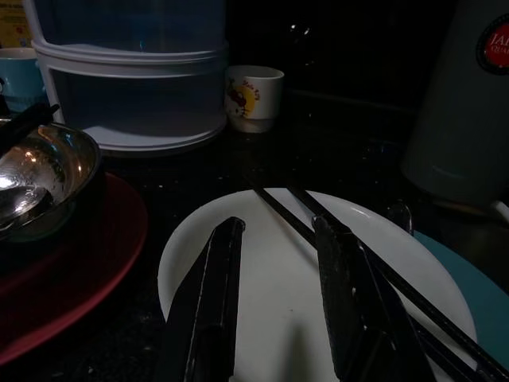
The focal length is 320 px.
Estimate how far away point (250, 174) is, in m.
0.349
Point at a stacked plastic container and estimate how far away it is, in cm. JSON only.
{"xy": [131, 72], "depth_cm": 32.9}
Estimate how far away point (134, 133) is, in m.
0.378
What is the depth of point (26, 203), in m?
0.226
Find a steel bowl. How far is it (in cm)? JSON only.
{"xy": [40, 179], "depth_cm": 23.5}
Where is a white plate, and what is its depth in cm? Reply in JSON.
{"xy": [278, 287], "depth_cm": 20.3}
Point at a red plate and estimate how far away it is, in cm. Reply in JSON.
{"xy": [72, 278], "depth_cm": 19.6}
